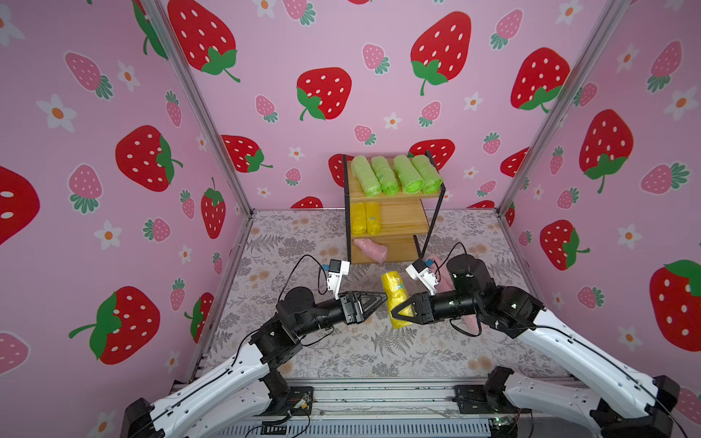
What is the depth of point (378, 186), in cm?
77.4
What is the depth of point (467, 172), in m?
1.121
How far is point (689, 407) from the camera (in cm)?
55.2
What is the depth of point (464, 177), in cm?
113.9
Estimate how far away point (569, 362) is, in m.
0.440
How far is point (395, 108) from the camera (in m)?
0.927
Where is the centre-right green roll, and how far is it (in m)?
(431, 180), 0.775 m
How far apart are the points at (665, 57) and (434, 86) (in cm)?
52.5
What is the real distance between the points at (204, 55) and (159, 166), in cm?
36.2
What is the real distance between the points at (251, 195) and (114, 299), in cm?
68.5
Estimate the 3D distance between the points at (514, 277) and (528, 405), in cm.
51.5
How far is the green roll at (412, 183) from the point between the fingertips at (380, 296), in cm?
35.1
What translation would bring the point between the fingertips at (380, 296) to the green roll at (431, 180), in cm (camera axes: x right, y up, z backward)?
15.8, 30.6, -14.2
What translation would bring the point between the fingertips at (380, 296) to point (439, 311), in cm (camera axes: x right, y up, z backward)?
12.2, -1.7, 6.3
